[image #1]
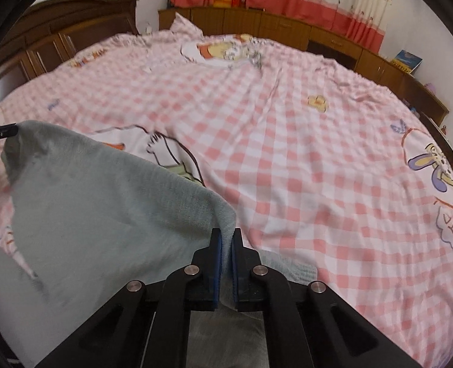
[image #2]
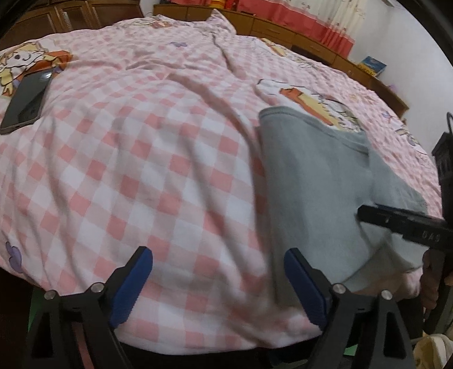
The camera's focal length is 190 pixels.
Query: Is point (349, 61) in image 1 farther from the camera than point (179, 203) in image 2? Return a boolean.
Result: True
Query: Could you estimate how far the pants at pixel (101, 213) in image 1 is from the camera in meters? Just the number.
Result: 0.142
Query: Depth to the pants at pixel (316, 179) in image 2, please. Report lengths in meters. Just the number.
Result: 0.148
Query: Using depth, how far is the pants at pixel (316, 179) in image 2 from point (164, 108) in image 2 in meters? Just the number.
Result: 0.158
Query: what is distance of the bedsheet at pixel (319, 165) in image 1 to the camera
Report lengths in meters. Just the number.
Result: 0.226
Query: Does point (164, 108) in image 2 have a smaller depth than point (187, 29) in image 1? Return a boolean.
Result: True
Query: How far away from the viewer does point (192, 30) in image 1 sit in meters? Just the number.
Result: 0.694
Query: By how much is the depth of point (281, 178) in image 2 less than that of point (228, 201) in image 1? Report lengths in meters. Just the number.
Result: 0.050
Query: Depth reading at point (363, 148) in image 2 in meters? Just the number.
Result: 0.206
